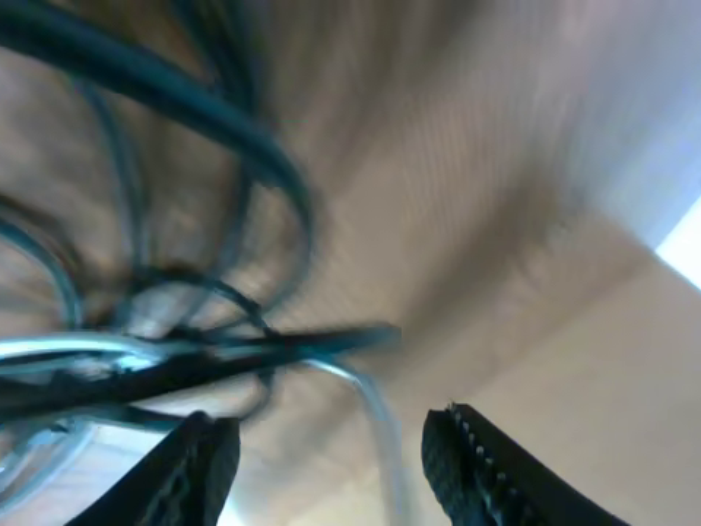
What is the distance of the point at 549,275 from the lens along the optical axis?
0.465 metres

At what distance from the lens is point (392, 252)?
9.03 inches

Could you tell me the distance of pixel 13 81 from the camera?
0.083 metres

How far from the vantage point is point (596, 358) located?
744 millimetres

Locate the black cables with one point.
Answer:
[133,88]

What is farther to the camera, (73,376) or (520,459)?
(73,376)

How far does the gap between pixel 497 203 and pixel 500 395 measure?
0.566 m

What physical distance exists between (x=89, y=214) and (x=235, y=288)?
0.235 feet

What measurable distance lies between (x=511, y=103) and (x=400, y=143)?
0.052 meters

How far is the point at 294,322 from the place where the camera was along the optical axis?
0.755 ft

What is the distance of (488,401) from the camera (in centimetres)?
74.7

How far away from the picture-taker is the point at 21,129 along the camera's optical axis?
90mm

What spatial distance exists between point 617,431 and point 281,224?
0.720 m

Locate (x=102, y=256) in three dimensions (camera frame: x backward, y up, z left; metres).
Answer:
(-0.128, 0.002, 0.070)

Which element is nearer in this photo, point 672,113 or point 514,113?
point 514,113

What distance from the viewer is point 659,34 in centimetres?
21.2

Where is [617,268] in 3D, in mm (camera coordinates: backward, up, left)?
(-648, -7, -349)

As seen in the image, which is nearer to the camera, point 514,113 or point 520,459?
point 520,459
